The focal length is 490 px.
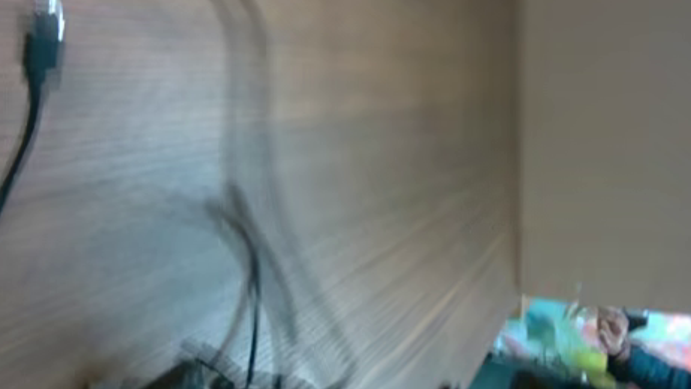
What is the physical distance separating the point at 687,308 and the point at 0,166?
0.900 metres

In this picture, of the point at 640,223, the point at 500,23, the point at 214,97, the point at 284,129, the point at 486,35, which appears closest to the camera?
the point at 214,97

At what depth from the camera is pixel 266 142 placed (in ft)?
0.962

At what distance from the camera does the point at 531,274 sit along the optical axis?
87.2 cm

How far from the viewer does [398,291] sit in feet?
1.494

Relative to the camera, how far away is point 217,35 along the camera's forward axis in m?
0.258

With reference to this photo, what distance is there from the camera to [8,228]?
178mm

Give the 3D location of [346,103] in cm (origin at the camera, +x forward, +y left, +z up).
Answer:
(36.5, -0.1, 6.7)

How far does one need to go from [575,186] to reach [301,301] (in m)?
0.631

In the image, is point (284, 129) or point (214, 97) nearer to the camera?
point (214, 97)

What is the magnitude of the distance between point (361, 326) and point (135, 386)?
207 millimetres

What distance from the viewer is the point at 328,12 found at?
339 millimetres

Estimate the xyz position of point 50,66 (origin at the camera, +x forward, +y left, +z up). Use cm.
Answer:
(19.0, 11.2, 4.8)

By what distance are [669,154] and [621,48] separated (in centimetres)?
17.6

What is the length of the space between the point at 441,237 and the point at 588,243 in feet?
1.325

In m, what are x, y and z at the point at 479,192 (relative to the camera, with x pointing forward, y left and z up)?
(0.651, -0.181, 0.003)

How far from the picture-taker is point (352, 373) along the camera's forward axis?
0.390 metres

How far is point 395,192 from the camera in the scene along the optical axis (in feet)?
1.439

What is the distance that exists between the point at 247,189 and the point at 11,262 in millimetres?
125

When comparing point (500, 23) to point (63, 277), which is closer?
point (63, 277)

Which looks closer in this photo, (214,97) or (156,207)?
(156,207)

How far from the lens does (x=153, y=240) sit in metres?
0.230

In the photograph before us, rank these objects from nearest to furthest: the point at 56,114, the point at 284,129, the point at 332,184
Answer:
the point at 56,114, the point at 284,129, the point at 332,184
